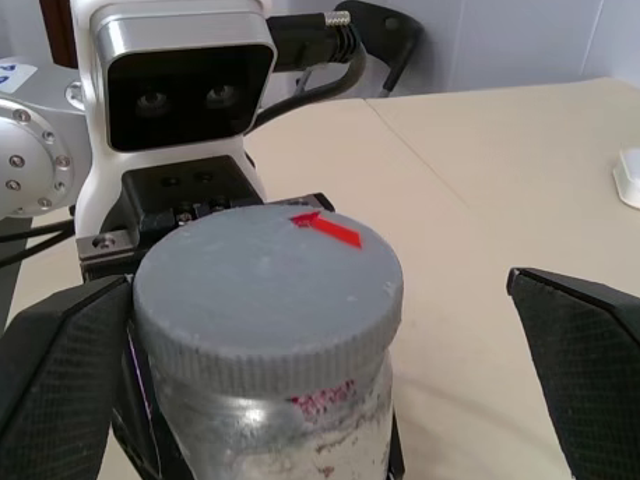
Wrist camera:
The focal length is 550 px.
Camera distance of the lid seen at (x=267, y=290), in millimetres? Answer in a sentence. Seen from the camera, the lid seen at (x=267, y=290) lies at a depth of 94mm.
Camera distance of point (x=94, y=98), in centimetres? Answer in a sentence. From where the picture was taken, point (x=94, y=98) is about 13.8cm away.
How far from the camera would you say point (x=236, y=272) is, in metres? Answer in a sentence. The depth of point (x=236, y=272) is 0.099m.
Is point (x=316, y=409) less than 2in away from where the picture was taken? no
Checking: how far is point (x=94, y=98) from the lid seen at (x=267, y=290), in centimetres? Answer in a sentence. The actual distance between point (x=94, y=98) and the lid seen at (x=267, y=290) is close to 7.9cm.
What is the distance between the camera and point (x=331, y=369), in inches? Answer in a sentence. Point (x=331, y=369) appears at a camera distance of 3.4in.
